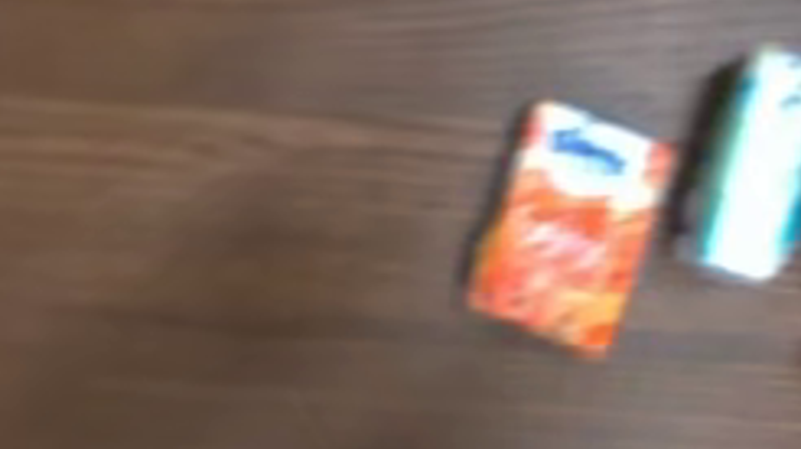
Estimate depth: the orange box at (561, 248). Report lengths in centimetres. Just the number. 35
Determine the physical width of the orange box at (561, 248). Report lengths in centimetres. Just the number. 5
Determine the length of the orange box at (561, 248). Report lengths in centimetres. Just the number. 7
